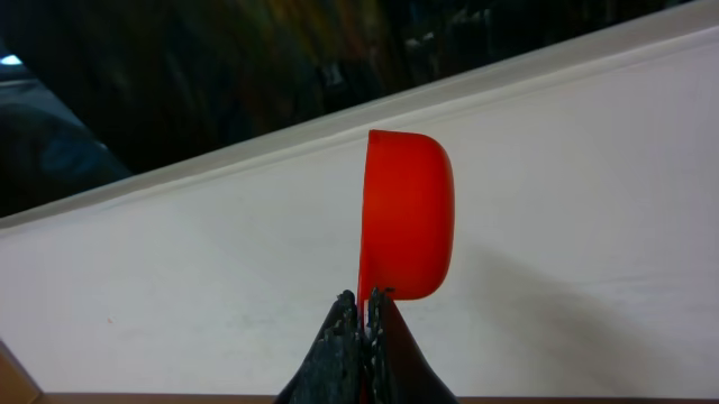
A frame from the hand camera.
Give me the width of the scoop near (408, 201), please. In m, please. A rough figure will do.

Probably around 0.03 metres.

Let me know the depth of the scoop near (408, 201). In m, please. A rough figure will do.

Its depth is about 0.10 metres.

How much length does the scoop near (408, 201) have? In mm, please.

51 millimetres end to end.

